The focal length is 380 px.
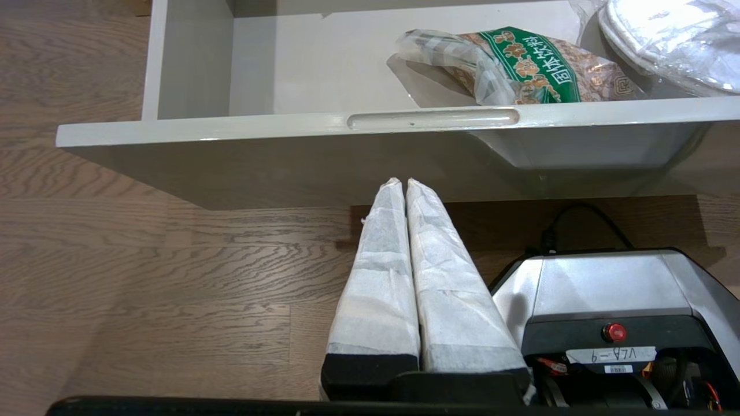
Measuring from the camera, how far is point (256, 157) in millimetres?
304

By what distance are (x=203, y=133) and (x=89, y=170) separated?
875mm

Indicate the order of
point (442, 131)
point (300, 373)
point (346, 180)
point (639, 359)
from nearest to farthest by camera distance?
1. point (442, 131)
2. point (346, 180)
3. point (639, 359)
4. point (300, 373)

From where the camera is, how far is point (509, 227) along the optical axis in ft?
2.771

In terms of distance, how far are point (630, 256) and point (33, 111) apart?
1.382 m

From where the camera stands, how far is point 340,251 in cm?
85.6

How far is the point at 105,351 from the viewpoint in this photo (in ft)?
2.740

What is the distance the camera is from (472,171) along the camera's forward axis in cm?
35.2

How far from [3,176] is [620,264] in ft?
4.492

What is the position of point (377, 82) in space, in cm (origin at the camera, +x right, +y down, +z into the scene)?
(0.8, -17.6, 50.3)

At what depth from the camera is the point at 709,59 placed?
0.361 m

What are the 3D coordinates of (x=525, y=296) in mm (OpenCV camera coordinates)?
(238, 127, 582)

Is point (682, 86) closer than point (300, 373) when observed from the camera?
Yes

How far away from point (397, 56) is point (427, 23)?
0.067 meters

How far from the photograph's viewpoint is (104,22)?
1020mm

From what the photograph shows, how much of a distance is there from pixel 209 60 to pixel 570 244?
78.7 centimetres

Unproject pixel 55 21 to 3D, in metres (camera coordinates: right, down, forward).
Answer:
(-0.873, -0.530, 1.028)

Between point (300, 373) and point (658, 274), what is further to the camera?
point (300, 373)

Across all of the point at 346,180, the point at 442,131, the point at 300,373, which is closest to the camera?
the point at 442,131

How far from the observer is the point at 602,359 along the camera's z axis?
56.3cm

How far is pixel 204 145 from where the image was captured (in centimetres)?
27.9

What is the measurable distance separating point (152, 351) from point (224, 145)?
2.478 feet
